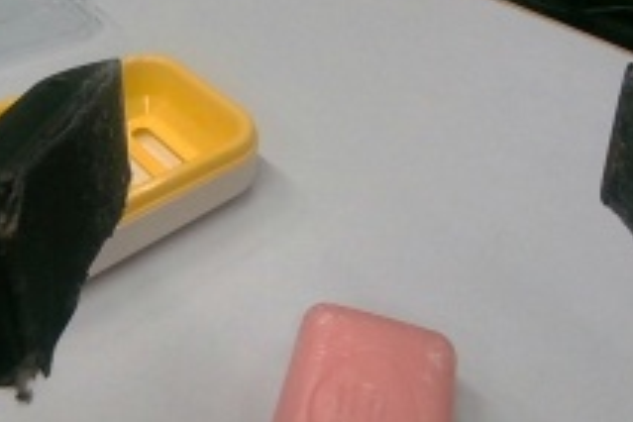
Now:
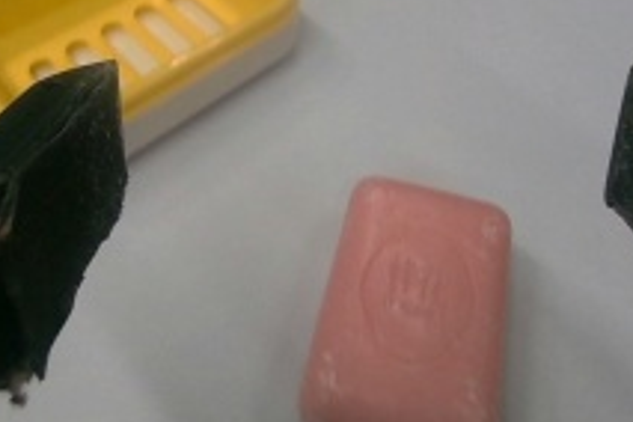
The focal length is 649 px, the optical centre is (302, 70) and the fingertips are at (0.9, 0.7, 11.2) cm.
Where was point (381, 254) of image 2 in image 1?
[330, 376]
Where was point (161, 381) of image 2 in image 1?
out of view
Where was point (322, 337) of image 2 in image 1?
out of view
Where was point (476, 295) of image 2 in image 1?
[422, 418]
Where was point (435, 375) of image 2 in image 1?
out of view
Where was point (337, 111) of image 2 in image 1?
[291, 246]
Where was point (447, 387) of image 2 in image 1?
out of view
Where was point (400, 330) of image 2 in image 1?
out of view
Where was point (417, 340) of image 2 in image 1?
out of view
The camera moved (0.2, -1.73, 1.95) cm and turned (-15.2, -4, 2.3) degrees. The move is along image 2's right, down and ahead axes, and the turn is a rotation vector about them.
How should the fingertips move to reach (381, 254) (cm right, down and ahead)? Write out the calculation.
Same point in image 1: (330, 376)
Lens distortion: small
Without the rotation = (330, 376) rotated by (15.2, 4, -2.3) degrees = (380, 184)
Shift in y = 184 - 254 = -70 px
Pixels from centre = 184 - 70 = 114 px
Depth = (focal length × move down - pixels from centre × move ahead) / shift = (649 × (-1.73) - 114 × 1.95) / (-70) = (-1122.77 - 222.3) / (-70) = -1345.07 / (-70) = 19.2 cm
Right of the camera = (x - centre x) × depth / focal length = (381 - 302) × 19.2 / 649 = 2.3 cm
Down from the camera = (y - centre y) × depth / focal length = (254 - 70) × 19.2 / 649 = 5.4 cm
Offset = (right, down, depth) - fingertips = (2.3, 5.4, 19.2) - (0.9, 0.7, 11.2) = (1.4, 4.7, 8.0) cm
Between the fingers? no
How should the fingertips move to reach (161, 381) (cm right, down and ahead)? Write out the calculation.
Same point in image 1: out of view, so can't triangulate
Depth ≈ 19.7 cm
Right of the camera = (x - centre x) × depth / focal length = (161 - 302) × 19.7 / 649 = -4.3 cm
Down from the camera = (y - centre y) × depth / focal length = (381 - 70) × 19.7 / 649 = 9.4 cm
Offset = (right, down, depth) - fingertips = (-4.3, 9.4, 19.7) - (0.9, 0.7, 11.2) = (-5.2, 8.7, 8.5) cm
Between the fingers? no
